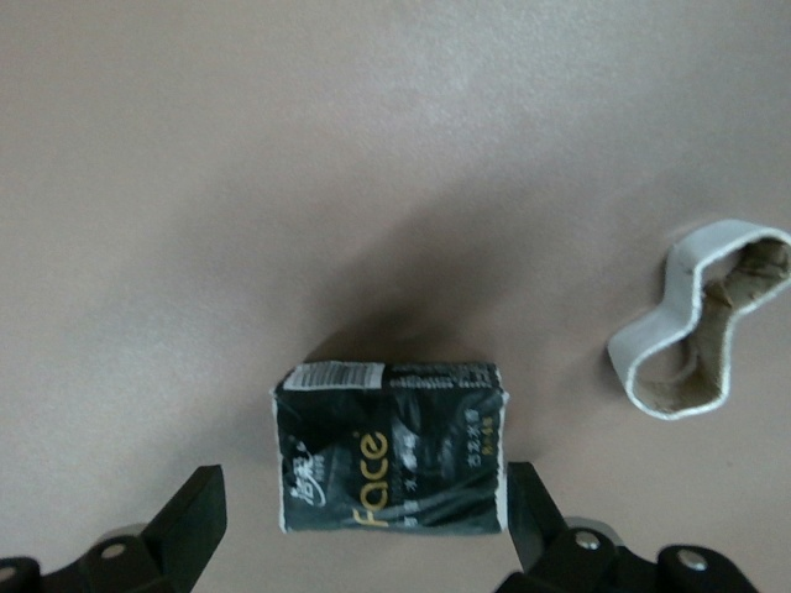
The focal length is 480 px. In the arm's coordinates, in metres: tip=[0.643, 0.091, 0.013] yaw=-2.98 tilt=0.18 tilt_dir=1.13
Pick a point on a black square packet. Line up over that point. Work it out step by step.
Black square packet: at (389, 447)
Where the gripper would land: (367, 472)
Error right in the image ≈ 0.010 m
Error up in the image ≈ 0.018 m
Image right, in the arm's axes = (cos(yaw), sin(yaw)) = (cos(-2.98), sin(-2.98)) = (-0.987, -0.161)
Image up, in the arm's axes = (-sin(yaw), cos(yaw)) = (0.161, -0.987)
Move = error right * image right + error up * image up = 0.010 * (-0.987, -0.161) + 0.018 * (0.161, -0.987) = (-0.007, -0.019) m
New position = tip + move = (0.643, 0.091) + (-0.007, -0.019) = (0.636, 0.072) m
Length of the move = sqrt((-0.007)^2 + (-0.019)^2) = 0.02025 m
Already lined up (within 0.02 m)? 0.02025 >= 0.02, so no
